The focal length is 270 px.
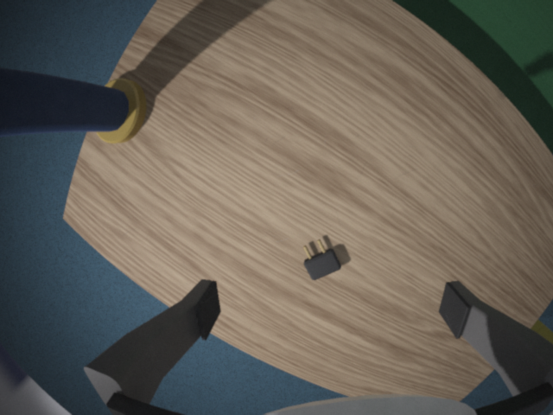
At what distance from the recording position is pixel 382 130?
295 mm

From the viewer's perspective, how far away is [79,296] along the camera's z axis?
1637 millimetres

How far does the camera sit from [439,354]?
0.35 meters

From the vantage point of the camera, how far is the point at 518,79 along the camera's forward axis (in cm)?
37.1

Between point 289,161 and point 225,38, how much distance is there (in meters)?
0.18

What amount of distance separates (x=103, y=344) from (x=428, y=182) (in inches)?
96.15

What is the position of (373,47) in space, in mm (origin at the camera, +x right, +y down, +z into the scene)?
(112, -195, 273)

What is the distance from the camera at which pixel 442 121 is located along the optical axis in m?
0.28

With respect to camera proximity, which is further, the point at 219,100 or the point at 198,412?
the point at 198,412

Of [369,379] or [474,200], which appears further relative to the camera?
[369,379]

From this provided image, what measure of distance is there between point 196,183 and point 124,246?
6.47 inches

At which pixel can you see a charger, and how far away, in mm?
(321, 262), 325 mm

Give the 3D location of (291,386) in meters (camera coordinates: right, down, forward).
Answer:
(0.068, 1.195, 1.555)

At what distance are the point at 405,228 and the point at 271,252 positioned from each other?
0.572 ft

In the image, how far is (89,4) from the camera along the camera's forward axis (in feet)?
3.83

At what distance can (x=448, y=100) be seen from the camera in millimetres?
274

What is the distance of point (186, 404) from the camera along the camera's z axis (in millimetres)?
1753
